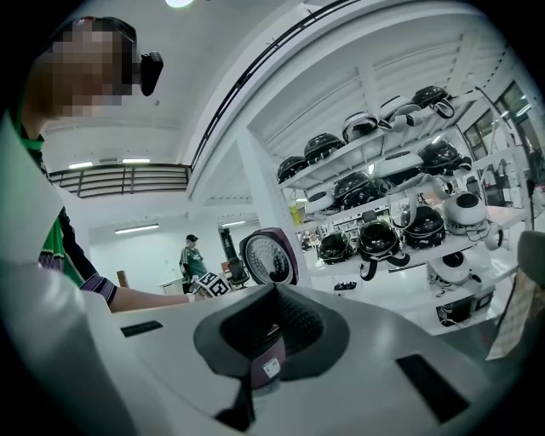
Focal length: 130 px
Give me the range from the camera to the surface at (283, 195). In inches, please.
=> About 47.4 inches.
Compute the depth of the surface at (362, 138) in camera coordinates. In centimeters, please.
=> It's about 67.9 centimeters away.
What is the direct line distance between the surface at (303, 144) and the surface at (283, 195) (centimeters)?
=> They're about 173.2 centimeters apart.
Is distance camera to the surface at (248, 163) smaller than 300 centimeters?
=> yes
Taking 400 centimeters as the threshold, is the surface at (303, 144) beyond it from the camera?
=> no
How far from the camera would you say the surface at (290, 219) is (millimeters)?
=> I'd say 1183 millimeters.
